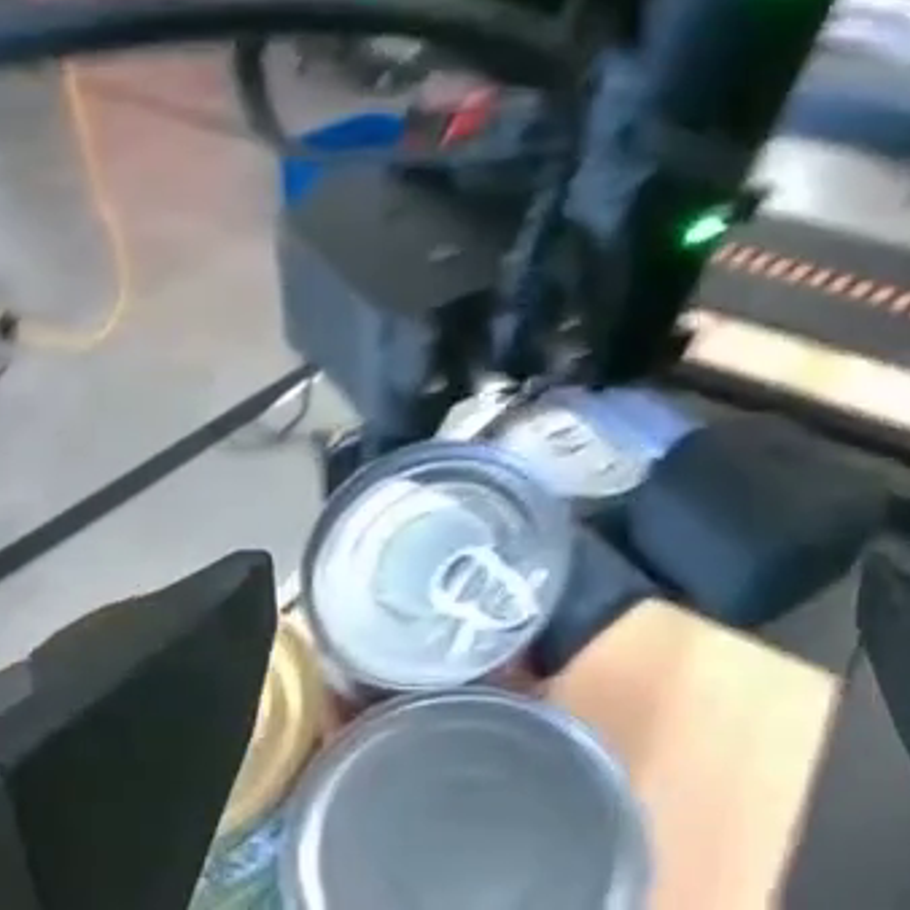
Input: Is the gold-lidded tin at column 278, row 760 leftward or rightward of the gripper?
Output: left
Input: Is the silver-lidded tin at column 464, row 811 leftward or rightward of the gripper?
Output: left
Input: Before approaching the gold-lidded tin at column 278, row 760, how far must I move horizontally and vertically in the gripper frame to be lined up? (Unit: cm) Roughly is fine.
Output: 6 left, then 10 down
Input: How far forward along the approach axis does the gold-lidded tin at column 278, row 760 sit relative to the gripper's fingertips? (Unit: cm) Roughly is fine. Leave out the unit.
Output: 8
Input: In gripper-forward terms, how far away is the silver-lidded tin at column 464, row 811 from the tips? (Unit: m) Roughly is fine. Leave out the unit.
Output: 0.07
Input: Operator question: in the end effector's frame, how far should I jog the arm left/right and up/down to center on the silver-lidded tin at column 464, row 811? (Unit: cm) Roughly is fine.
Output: 2 left, then 10 down
